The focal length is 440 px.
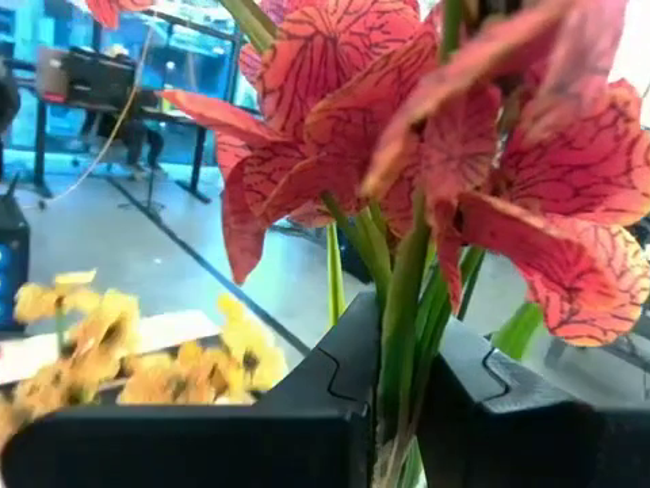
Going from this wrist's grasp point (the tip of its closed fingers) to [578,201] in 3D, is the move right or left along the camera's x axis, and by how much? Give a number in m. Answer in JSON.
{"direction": "right", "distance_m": 0.026}

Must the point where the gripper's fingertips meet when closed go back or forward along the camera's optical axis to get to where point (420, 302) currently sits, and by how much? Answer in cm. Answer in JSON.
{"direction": "back", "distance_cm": 2.4}

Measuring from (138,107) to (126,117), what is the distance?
0.133 metres

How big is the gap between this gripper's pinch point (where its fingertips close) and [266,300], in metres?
2.665

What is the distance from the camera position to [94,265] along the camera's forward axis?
2.650 meters

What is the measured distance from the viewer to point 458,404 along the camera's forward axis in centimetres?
6.5

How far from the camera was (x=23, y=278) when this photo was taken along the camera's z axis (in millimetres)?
1829

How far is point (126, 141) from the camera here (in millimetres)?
3986

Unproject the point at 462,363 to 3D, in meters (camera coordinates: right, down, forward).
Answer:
(0.022, 0.019, 0.069)

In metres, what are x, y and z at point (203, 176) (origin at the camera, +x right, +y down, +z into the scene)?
(-1.254, -0.702, 4.694)

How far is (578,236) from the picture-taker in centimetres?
6.9

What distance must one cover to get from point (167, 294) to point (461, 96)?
261.7 centimetres

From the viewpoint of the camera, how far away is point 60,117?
12.110 feet

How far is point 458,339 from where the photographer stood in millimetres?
77

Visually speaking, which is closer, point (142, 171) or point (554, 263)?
point (554, 263)

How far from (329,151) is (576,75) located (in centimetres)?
4.2

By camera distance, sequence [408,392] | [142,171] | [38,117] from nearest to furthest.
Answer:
1. [408,392]
2. [38,117]
3. [142,171]

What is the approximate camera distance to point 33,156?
3.665m

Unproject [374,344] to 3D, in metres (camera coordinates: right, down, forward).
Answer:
(0.009, 0.017, 0.076)

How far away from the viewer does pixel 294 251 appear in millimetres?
3611

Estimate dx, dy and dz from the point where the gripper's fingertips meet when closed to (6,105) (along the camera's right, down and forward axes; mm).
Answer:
(-345, -160, 362)

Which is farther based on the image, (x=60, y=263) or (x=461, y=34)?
(x=60, y=263)

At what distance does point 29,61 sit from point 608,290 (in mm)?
4377

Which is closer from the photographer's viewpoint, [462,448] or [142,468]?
[142,468]

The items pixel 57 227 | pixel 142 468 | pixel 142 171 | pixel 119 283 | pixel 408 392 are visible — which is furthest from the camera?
pixel 142 171

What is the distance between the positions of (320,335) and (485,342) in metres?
2.440

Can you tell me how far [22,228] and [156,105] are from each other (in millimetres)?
2434
